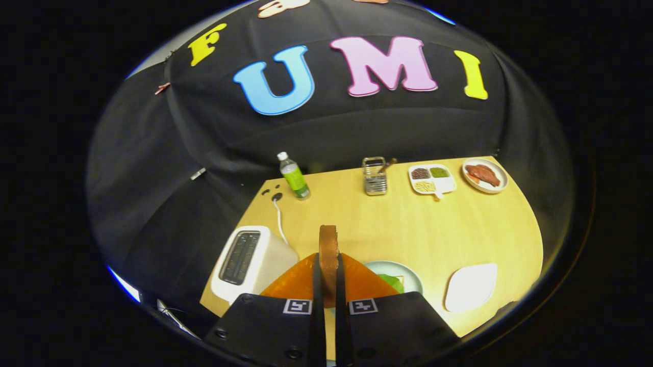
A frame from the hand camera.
Depth difference? the green-labelled bottle near (295, 176) vs. the white toaster near (250, 260). Round it. Reply in plain English. It's 0.32 m farther away.
Depth estimate for the metal utensil holder near (375, 177), please. Round it. Reply in plain English. Around 0.54 m.
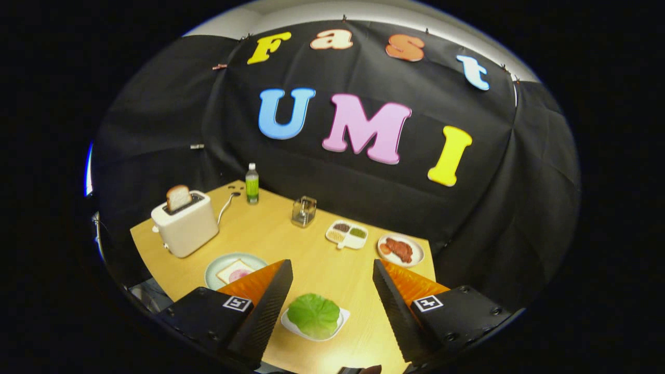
Depth difference? the spot at pixel (306, 228) vs. the small white tray near (340, 318). Round it. Reply in plain English. It's 0.38 m farther away.
Depth estimate for the spot at pixel (320, 316), please. Round it. Reply in plain English. Around 0.29 m.
